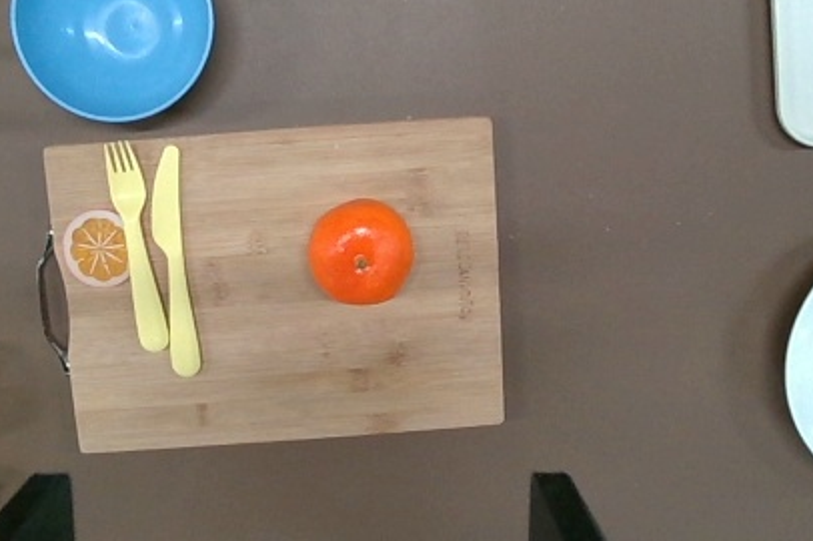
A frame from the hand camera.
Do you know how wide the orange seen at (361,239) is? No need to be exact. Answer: Approx. 3 inches.
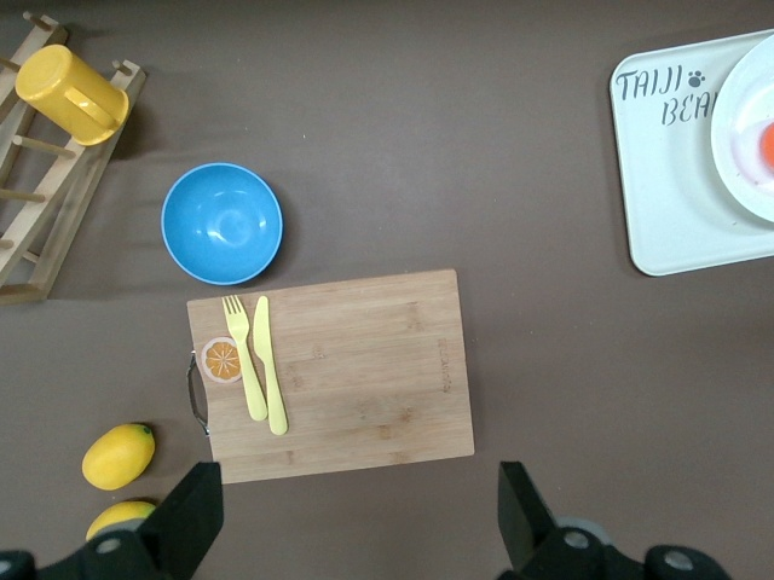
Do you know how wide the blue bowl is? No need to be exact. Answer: Approx. 5 inches.
